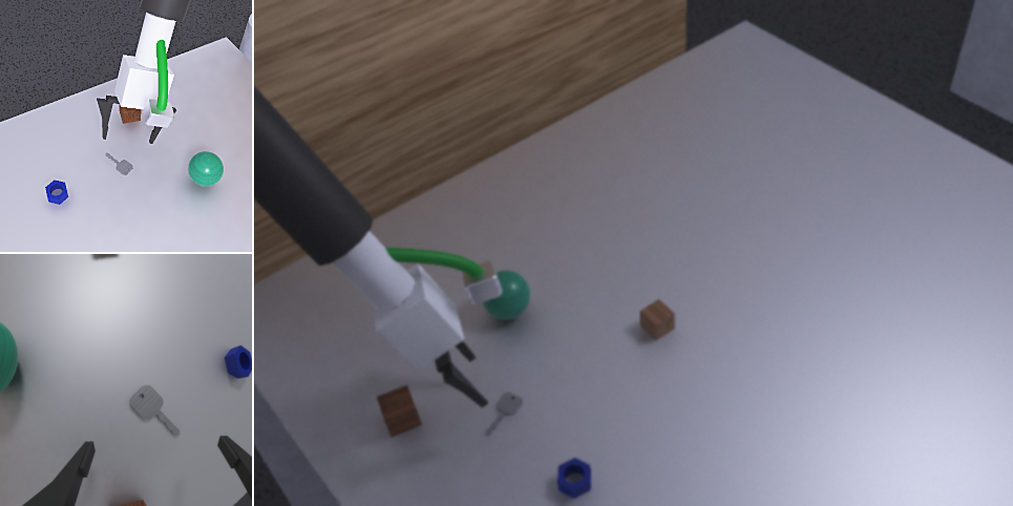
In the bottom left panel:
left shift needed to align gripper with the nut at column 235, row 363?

no

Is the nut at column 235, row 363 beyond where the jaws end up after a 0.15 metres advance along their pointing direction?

no

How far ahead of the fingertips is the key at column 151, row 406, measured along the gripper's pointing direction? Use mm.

48 millimetres

